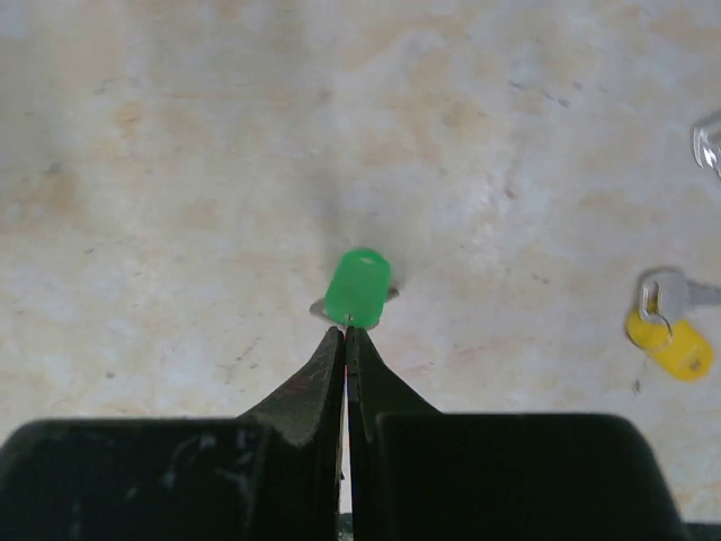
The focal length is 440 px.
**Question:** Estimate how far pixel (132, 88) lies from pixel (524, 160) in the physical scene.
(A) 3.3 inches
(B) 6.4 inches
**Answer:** (B) 6.4 inches

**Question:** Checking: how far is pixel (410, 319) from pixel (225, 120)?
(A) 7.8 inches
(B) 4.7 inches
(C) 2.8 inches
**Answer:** (B) 4.7 inches

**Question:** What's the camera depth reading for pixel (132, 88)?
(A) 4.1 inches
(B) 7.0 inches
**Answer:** (B) 7.0 inches

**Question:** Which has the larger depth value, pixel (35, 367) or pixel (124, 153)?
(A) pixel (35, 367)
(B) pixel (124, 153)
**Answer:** (A) pixel (35, 367)

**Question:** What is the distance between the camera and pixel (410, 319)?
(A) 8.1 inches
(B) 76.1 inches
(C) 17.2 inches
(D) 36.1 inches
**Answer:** (A) 8.1 inches

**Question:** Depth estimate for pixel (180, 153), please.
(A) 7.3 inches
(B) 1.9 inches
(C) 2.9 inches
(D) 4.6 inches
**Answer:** (A) 7.3 inches

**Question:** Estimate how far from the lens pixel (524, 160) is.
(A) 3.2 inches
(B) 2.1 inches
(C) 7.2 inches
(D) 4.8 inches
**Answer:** (C) 7.2 inches

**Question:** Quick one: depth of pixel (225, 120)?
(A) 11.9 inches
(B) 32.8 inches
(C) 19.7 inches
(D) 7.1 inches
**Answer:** (D) 7.1 inches

